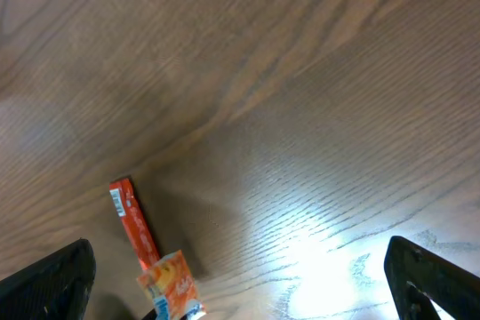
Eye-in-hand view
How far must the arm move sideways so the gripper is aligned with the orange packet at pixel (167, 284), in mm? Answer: 67 millimeters left
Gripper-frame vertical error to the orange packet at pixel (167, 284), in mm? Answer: 157 millimeters down
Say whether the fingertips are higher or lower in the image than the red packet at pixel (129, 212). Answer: Lower
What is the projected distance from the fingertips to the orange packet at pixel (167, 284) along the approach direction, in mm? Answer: 133 millimeters
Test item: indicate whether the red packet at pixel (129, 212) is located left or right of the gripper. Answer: Left
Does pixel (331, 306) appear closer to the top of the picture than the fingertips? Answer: No
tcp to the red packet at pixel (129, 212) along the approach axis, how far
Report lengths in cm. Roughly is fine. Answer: 21 centimeters
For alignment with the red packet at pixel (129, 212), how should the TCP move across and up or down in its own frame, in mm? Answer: 125 millimeters left, then 126 millimeters down
